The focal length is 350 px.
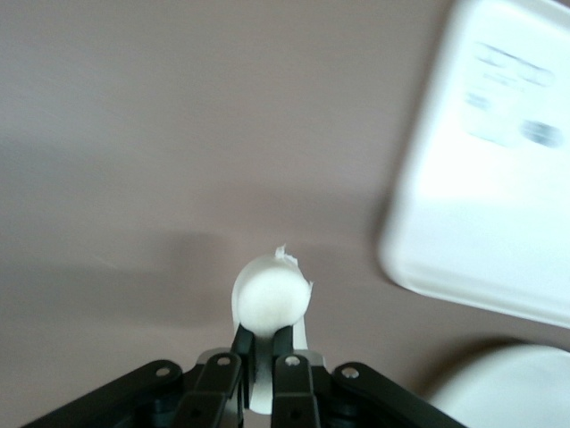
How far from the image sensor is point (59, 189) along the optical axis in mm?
205

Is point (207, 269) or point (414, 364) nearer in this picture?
point (207, 269)

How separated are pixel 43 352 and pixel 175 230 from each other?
11.2cm

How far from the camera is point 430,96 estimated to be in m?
0.241

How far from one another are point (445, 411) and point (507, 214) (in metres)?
0.165

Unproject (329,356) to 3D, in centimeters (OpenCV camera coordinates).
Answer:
(3.3, 10.5, 25.4)

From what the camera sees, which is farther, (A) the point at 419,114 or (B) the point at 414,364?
(B) the point at 414,364

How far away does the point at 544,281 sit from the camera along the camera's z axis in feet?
0.919

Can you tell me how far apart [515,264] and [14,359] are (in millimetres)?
360

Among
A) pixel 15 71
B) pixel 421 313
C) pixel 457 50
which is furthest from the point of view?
pixel 421 313

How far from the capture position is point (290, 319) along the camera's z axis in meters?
0.137

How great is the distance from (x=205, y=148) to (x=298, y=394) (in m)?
0.163

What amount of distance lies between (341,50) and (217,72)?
0.268ft

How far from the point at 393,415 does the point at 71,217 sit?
20.3 centimetres

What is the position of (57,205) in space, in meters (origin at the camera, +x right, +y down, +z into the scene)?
(-0.135, -0.005, 0.206)

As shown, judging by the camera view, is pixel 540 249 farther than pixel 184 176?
Yes

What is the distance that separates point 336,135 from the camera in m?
0.232

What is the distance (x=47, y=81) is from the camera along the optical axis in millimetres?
196

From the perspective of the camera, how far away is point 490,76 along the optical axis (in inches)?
9.63

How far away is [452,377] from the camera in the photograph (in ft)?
0.911

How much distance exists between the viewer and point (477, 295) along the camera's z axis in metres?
0.269

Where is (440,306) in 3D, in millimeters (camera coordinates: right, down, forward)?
(121, 72, 267)

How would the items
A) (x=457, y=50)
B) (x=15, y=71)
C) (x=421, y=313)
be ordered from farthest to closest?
(x=421, y=313) → (x=457, y=50) → (x=15, y=71)
